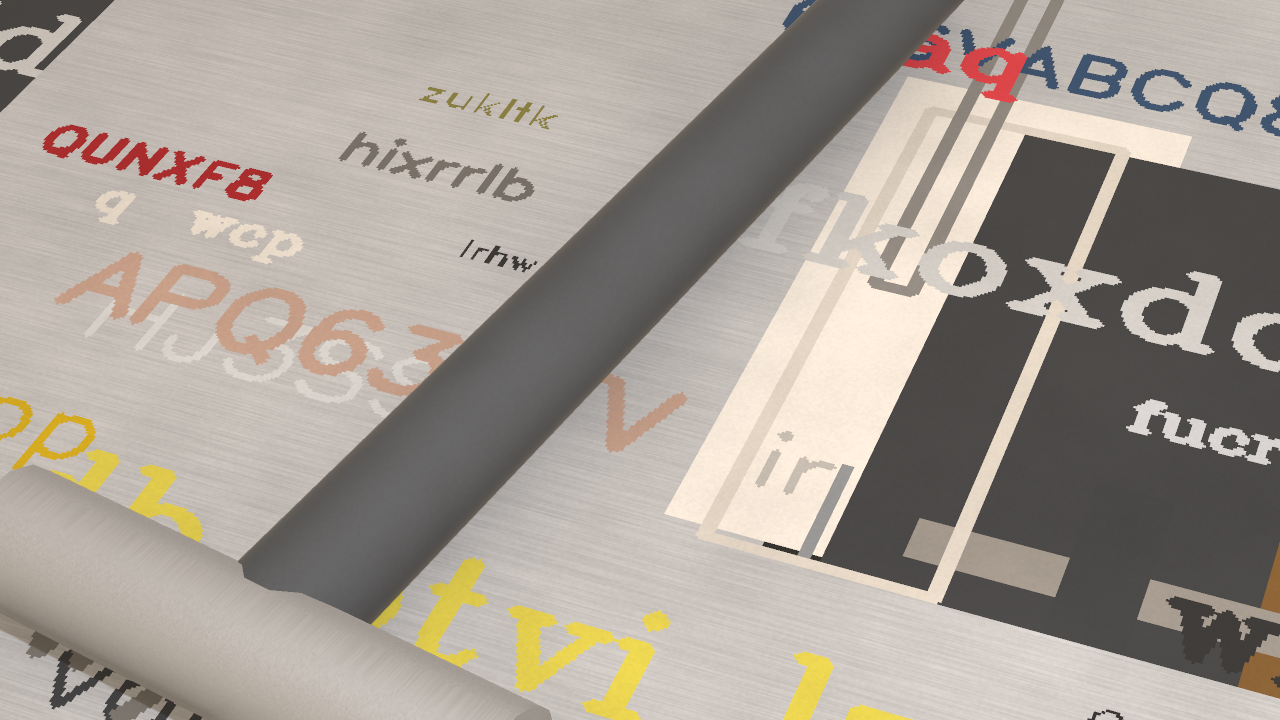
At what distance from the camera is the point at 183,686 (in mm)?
418

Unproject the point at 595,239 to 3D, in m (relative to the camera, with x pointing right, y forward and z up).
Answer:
(-0.009, 0.491, 0.024)

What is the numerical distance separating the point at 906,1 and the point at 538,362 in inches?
5.86

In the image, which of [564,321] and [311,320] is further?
[311,320]

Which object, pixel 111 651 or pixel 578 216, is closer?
pixel 111 651

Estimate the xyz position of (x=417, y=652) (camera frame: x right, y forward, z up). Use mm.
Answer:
(-37, 411, -49)

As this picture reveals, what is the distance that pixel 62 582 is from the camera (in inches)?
16.81

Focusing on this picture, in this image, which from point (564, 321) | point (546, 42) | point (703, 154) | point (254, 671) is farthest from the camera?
point (546, 42)

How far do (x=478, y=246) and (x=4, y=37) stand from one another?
0.145 meters

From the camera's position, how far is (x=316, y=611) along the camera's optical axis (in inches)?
16.40

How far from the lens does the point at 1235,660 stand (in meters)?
0.439

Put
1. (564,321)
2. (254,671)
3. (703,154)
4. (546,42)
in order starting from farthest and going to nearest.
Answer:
1. (546,42)
2. (703,154)
3. (564,321)
4. (254,671)

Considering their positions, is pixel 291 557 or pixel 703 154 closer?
pixel 291 557

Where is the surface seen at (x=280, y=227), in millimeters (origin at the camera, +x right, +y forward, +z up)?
(-78, 537, 29)

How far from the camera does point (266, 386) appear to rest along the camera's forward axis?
49.8cm

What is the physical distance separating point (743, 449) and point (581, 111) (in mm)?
119

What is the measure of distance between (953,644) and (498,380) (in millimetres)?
97

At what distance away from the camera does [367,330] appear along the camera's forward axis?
511 millimetres

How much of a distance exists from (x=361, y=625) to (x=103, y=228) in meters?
0.159

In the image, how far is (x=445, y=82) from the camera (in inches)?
22.75

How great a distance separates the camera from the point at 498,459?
457 millimetres

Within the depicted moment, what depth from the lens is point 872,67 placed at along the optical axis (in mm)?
550

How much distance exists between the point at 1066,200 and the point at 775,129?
2.69 inches
